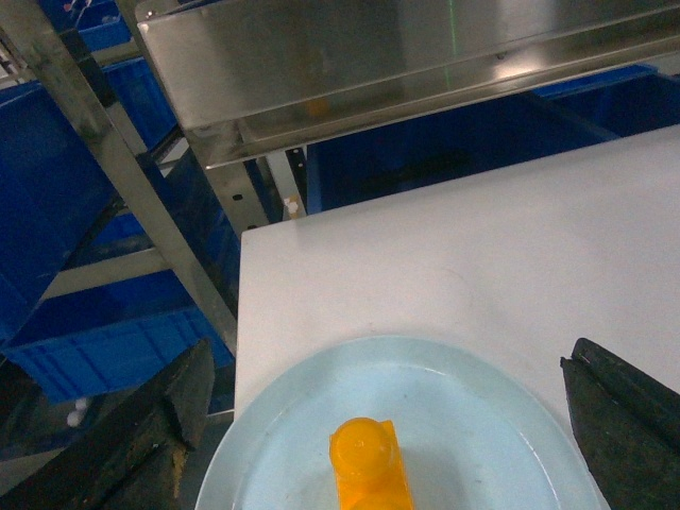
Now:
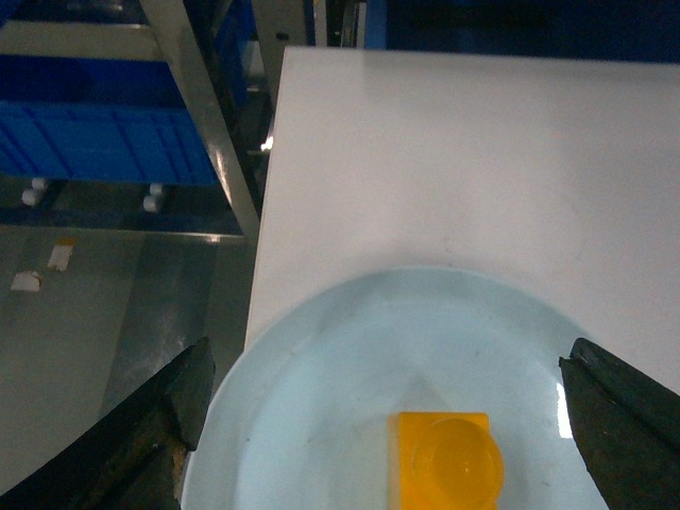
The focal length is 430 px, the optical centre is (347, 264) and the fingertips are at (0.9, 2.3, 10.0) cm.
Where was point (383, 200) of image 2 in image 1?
[321, 310]
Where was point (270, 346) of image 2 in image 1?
[248, 429]
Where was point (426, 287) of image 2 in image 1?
[356, 357]
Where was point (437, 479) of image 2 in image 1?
[342, 456]
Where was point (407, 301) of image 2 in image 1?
[345, 371]
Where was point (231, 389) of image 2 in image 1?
[221, 465]
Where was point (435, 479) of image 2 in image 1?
[341, 457]
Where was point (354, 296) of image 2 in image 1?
[305, 378]
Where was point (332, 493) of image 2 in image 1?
out of view
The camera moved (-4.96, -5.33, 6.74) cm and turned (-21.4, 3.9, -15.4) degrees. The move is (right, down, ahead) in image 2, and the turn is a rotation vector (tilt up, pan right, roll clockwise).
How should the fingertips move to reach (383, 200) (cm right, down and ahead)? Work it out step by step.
Match in image 1: (321, 310)
Lens distortion: small
Without the rotation = (321, 310) rotated by (21.4, -3.9, 15.4) degrees = (301, 135)
Disparity in x = 301 - 383 = -82 px
Pixels from centre = 301 - 347 = -46 px
Depth = (focal length * move right - pixels from centre * move ahead) / disparity = (430 * (-4.96) - (-46) * 6.74) / (-82) = (-2132.8 - (-310.04)) / (-82) = -1822.76 / (-82) = 22.2 cm
Right of the camera = (x - centre x) * depth / focal length = (383 - 347) * 22.2 / 430 = 1.9 cm
Down from the camera = (y - centre y) * depth / focal length = (200 - 264) * 22.2 / 430 = -3.3 cm
From the fingertips = (right, down, depth) - fingertips = (1.9, -3.3, 22.2) - (0.9, 2.3, 10.0) = (1.0, -5.6, 12.2) cm
Would closing now pinch that exact spot? no
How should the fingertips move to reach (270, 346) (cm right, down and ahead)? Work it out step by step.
Match in image 1: (248, 429)
Lens distortion: small
Without the rotation = (248, 429) rotated by (21.4, -3.9, 15.4) degrees = (205, 230)
Disparity in y = 230 - 346 = -116 px
Pixels from centre = 230 - 264 = -34 px
Depth = (focal length * move down - pixels from centre * move ahead) / disparity = (430 * (-5.33) - (-34) * 6.74) / (-116) = (-2291.9 - (-229.16)) / (-116) = -2062.74 / (-116) = 17.8 cm
Right of the camera = (x - centre x) * depth / focal length = (270 - 347) * 17.8 / 430 = -3.2 cm
Down from the camera = (y - centre y) * depth / focal length = (346 - 264) * 17.8 / 430 = 3.4 cm
From the fingertips = (right, down, depth) - fingertips = (-3.2, 3.4, 17.8) - (0.9, 2.3, 10.0) = (-4.1, 1.1, 7.8) cm
Would closing now pinch that exact spot? no
